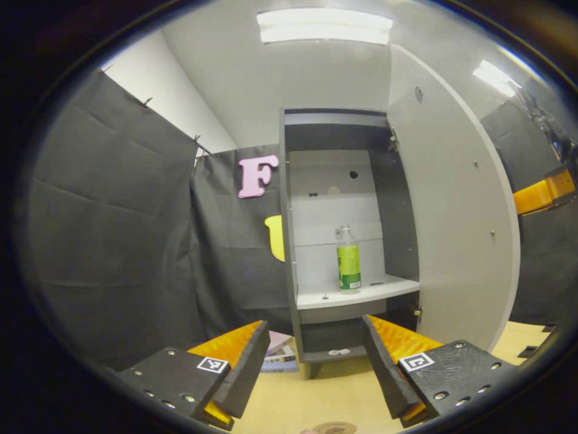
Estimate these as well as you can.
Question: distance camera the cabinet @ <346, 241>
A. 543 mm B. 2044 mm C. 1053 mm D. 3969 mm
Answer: A

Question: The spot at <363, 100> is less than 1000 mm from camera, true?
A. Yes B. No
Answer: B

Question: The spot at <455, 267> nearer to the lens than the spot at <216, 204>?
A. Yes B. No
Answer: A

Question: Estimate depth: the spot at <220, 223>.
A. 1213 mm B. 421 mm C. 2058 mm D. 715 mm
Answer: A

